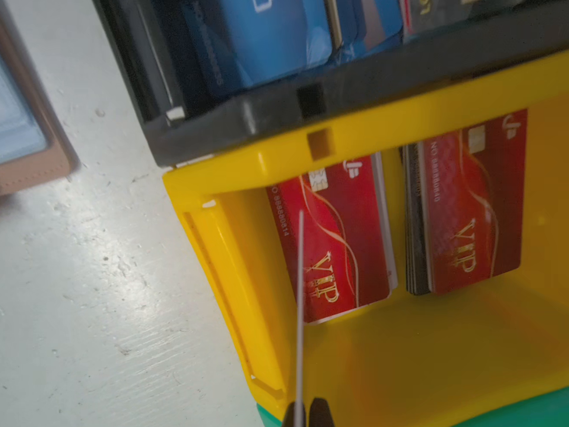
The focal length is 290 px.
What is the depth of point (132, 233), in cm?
15.7
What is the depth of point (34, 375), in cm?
17.5
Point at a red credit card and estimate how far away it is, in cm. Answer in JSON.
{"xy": [473, 159], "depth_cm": 14.5}
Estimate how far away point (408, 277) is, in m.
0.175
